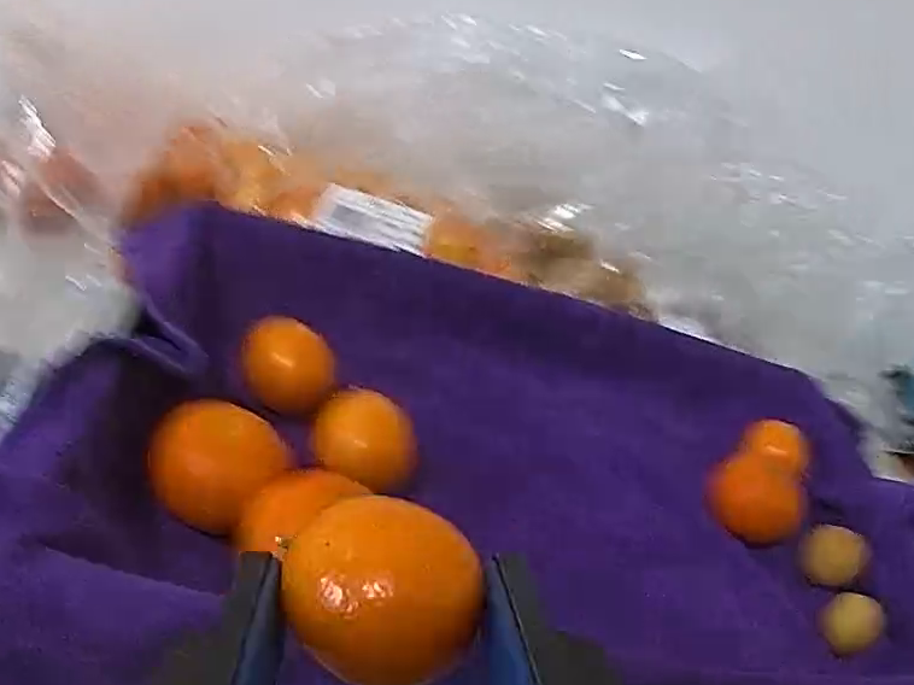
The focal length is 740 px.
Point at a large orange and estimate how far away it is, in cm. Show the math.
Pixel: (382, 592)
Opposite edges: (283, 593), (485, 593)
Span in pixels = 485 - 283 = 202 px
Actual span ≈ 3.0 cm
Distance = focal length × actual span / span in pixels = 740 × 3.0 / 202 = 11.0 cm
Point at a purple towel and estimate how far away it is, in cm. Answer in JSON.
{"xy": [563, 393], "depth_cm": 32.8}
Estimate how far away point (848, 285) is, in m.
0.410
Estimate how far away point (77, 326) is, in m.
0.248
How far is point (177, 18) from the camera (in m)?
0.402
